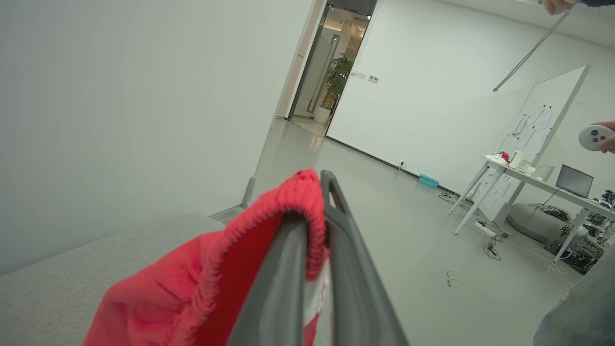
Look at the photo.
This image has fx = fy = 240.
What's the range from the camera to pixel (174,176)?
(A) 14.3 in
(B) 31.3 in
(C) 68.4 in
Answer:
(B) 31.3 in
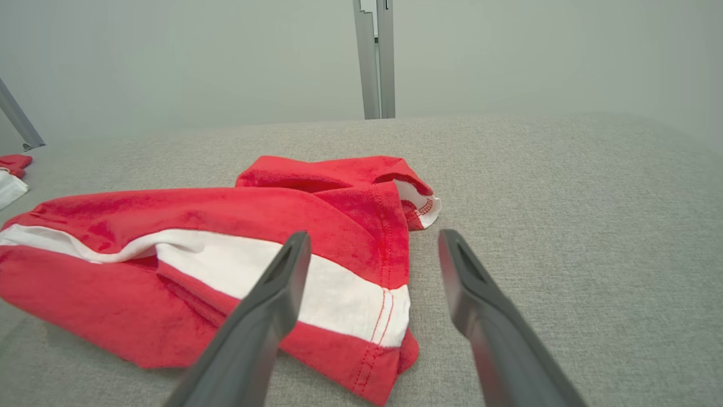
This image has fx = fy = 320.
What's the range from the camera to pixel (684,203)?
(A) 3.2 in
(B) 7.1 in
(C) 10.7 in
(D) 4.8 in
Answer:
(C) 10.7 in
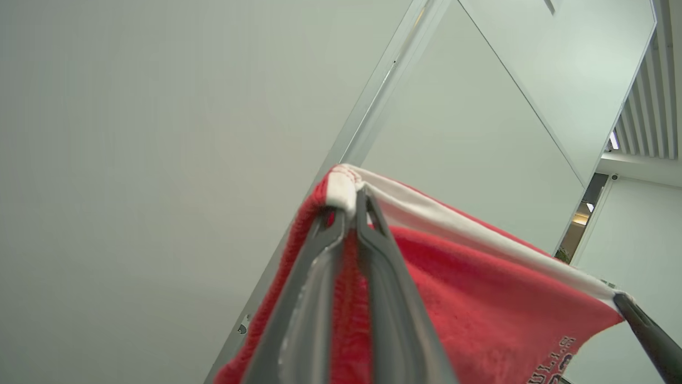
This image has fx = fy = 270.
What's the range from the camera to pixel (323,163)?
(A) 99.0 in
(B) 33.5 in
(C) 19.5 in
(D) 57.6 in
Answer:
(C) 19.5 in
